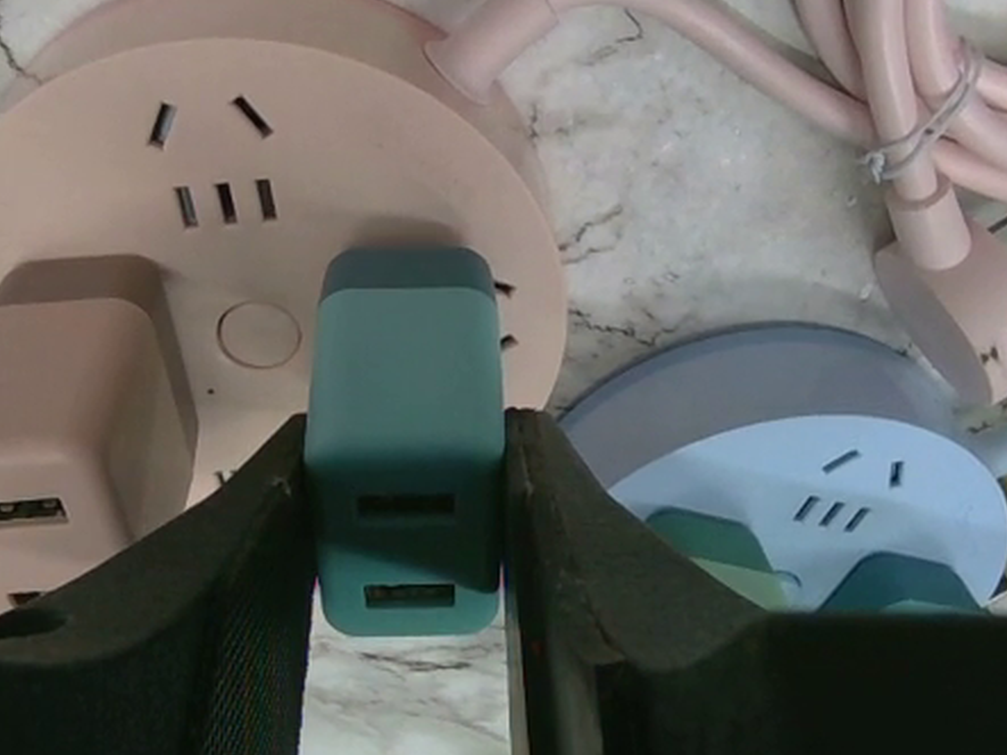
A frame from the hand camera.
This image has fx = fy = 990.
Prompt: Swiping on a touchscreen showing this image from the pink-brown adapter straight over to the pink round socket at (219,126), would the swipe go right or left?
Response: right

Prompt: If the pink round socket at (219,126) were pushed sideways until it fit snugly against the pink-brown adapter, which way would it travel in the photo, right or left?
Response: left

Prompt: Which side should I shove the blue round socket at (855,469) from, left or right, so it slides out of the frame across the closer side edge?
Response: left

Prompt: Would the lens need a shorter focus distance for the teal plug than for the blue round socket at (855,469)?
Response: yes

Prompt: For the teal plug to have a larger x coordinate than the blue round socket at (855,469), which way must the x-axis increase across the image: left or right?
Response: left

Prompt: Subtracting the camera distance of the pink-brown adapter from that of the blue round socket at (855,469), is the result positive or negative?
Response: positive

